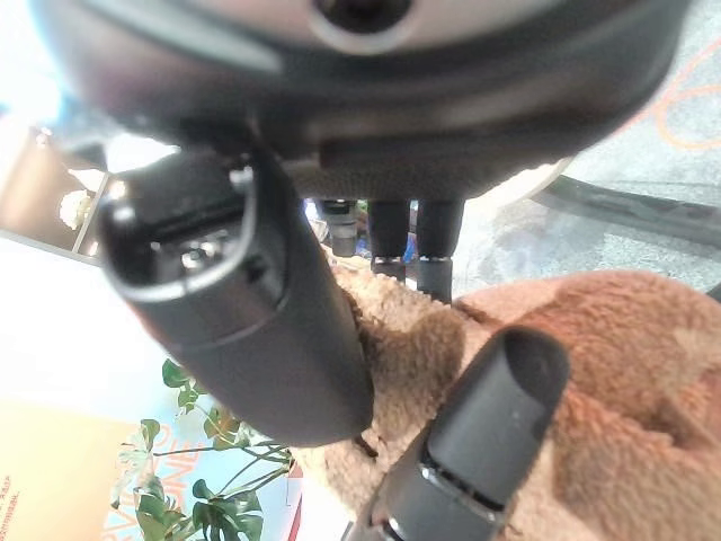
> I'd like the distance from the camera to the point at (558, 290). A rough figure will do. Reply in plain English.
The camera is separated from the point at (558, 290) by 10 cm.
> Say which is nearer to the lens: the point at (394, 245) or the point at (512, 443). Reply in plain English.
Comparing the point at (394, 245) with the point at (512, 443), the nearer to the camera is the point at (512, 443).
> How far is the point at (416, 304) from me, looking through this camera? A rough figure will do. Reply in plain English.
From the viewpoint of this photo, the point at (416, 304) is 10 cm away.
